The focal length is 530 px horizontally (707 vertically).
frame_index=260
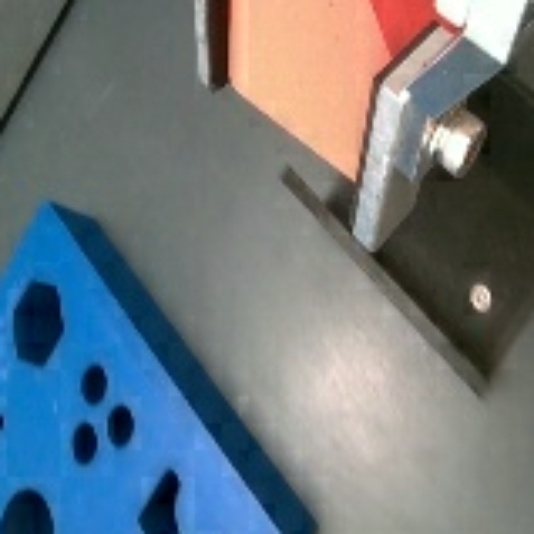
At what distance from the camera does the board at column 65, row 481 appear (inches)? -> 12.5 inches.
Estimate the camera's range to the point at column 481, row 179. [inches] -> 11.5 inches.
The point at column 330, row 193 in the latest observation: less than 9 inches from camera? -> No.
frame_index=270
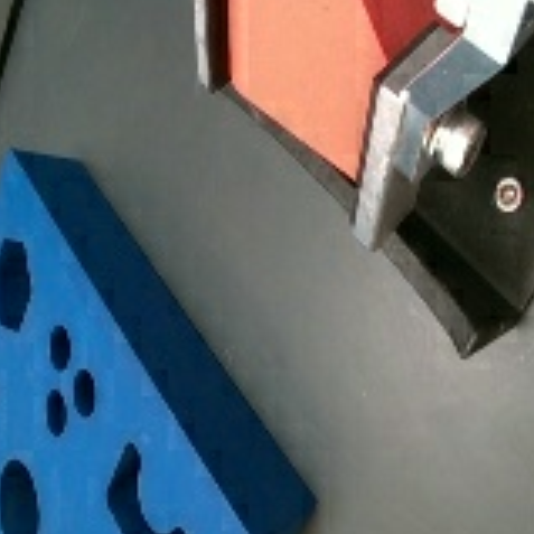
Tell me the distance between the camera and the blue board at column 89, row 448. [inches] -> 10.6 inches.
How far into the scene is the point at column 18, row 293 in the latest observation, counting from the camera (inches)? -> 13.1 inches.
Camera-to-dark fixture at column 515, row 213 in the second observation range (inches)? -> 7.7 inches.
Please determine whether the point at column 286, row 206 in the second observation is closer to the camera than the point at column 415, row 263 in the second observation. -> No.
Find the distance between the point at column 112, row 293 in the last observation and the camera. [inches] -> 10.7 inches.
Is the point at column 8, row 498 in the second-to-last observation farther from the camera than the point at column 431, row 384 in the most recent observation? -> Yes.
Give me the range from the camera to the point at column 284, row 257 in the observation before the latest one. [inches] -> 13.3 inches.
